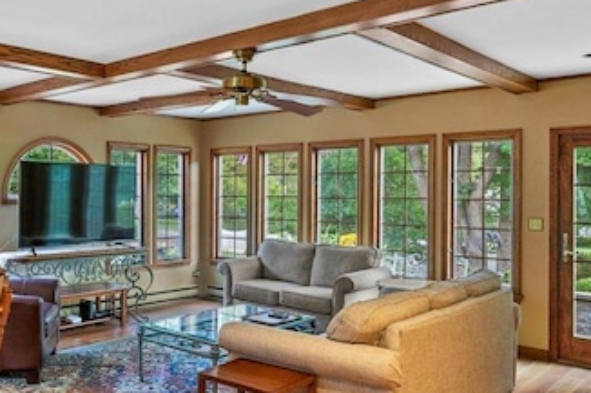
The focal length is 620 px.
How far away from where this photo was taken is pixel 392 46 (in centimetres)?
411

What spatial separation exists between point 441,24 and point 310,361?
7.49ft

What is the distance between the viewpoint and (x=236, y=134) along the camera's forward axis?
8333 mm

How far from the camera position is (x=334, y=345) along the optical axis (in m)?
3.10

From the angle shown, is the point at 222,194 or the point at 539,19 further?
the point at 222,194

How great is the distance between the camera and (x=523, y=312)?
6022 millimetres

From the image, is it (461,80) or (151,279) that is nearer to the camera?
(461,80)

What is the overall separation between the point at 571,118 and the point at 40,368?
16.3 ft

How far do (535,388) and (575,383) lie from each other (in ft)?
1.37

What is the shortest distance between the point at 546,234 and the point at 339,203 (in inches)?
91.8

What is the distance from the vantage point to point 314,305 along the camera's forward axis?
6.20 metres

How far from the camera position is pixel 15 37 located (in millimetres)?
4114

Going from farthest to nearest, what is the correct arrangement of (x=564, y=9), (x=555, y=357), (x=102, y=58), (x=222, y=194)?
(x=222, y=194) → (x=555, y=357) → (x=102, y=58) → (x=564, y=9)

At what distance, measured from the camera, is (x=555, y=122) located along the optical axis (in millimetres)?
5893

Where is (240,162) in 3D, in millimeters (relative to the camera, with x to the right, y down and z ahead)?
(-777, -456, 8405)

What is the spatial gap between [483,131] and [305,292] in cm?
234

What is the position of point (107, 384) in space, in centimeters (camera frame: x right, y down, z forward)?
(-143, 143, 445)

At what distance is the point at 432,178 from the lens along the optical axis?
6.61 meters

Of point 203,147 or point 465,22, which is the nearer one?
point 465,22

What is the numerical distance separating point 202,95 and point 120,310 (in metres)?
2.60

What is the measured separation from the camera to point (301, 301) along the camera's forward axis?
629cm

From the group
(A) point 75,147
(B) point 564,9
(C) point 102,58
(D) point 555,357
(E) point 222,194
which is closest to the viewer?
(B) point 564,9

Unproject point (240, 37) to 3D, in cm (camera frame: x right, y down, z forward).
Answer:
(-37, -102, 404)
